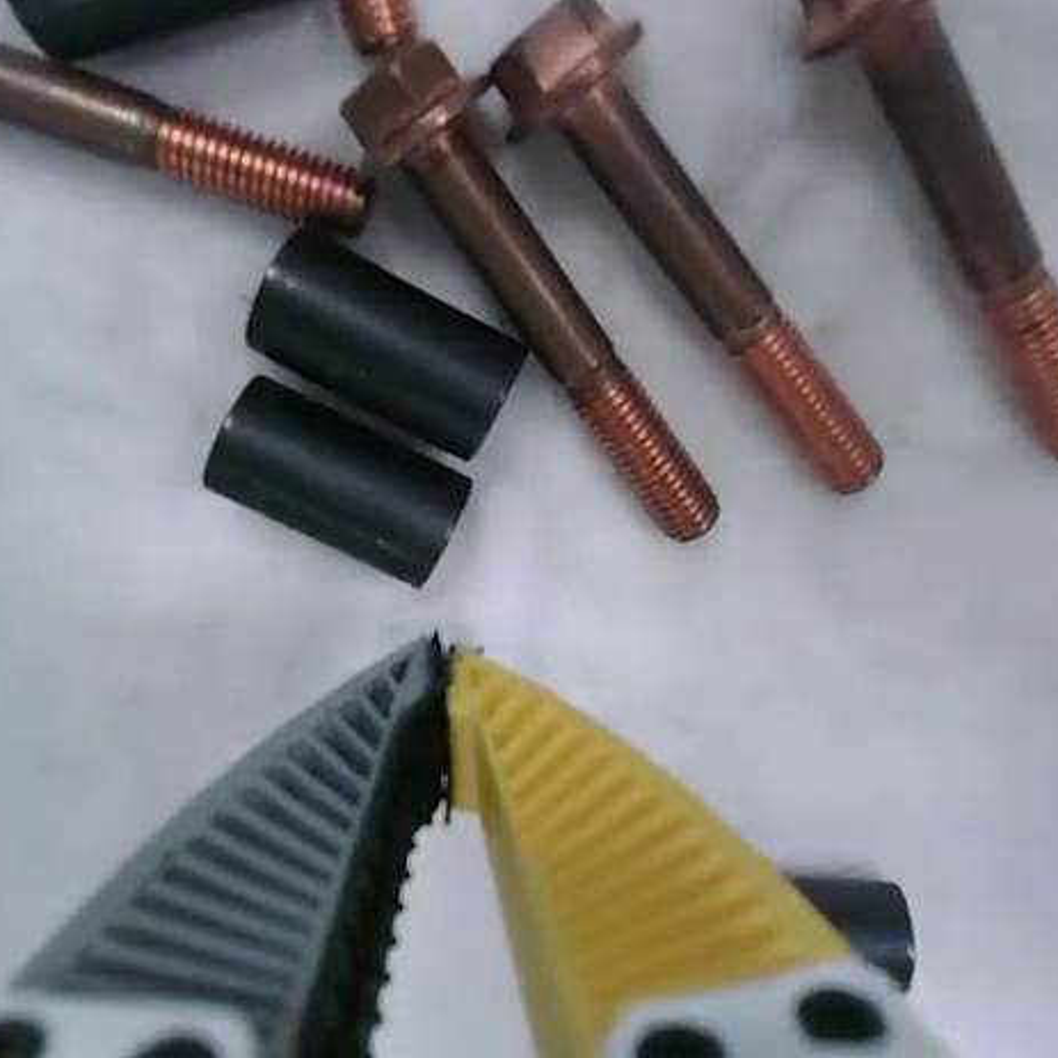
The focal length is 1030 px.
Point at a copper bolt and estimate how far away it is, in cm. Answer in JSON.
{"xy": [558, 76], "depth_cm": 12.5}
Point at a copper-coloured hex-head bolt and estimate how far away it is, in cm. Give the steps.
Location: (407, 110)
Opposite edges: (385, 64), (698, 469)
Size in the image = √((698 − 385)² + (469 − 64)²) = 512 px
Real size ≈ 7.0 cm
Depth = focal length × real size / size in the image = 1030 × 7.0 / 512 = 14.1 cm
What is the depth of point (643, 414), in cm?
14.8
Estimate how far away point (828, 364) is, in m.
0.150
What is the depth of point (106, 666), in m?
0.175
